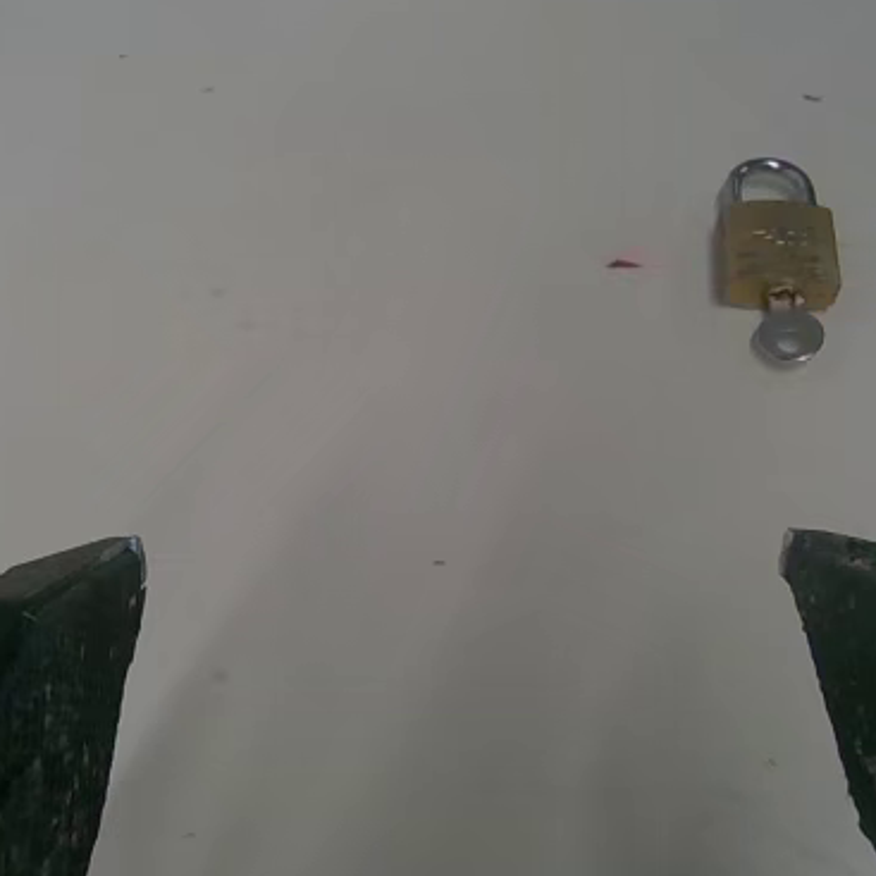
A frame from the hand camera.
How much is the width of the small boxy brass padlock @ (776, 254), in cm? Around 2.1 cm across.
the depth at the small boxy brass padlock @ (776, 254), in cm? Somewhere near 17.4 cm.
